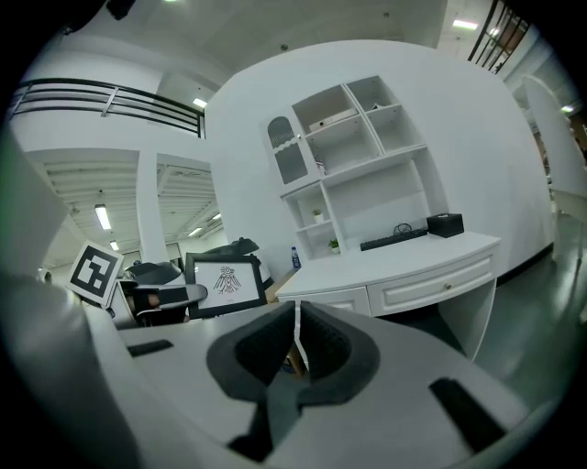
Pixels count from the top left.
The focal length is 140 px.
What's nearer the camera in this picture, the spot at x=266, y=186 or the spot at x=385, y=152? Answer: The spot at x=385, y=152.
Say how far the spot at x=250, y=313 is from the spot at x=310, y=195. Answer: Roughly 106.3 cm.
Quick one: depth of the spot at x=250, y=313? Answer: Roughly 8.0 cm.
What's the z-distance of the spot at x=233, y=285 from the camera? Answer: Roughly 24.0 cm.
